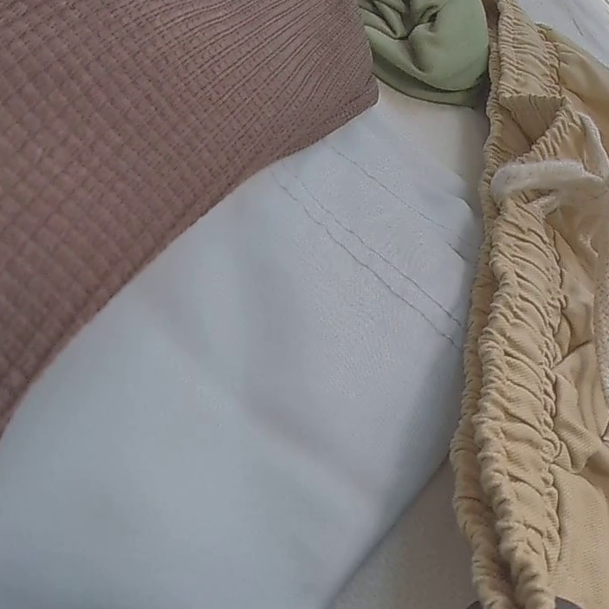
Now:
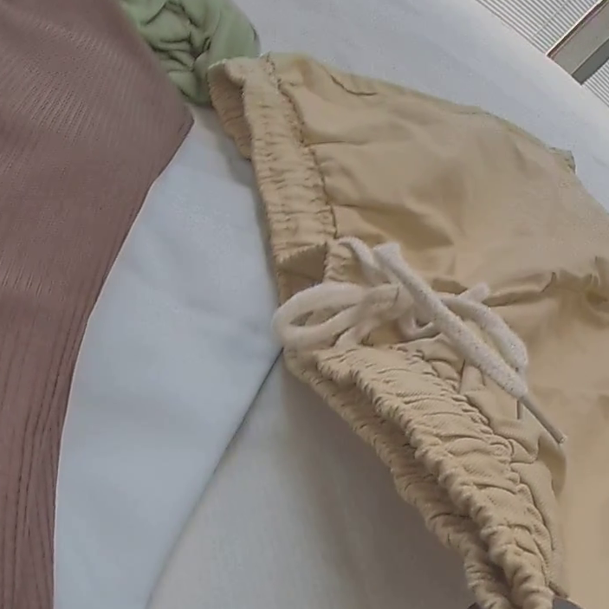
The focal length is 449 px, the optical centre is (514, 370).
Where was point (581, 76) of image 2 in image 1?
out of view
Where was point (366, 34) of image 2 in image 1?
hidden
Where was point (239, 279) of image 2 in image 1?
[368, 381]
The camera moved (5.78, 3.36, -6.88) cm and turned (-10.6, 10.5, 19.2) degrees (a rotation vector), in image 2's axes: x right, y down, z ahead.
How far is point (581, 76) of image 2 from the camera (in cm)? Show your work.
Same point in image 1: out of view, so can't triangulate
Estimated depth ≈ 132.6 cm
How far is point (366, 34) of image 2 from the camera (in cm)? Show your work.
Same point in image 1: hidden, so can't triangulate
Estimated depth ≈ 35.6 cm
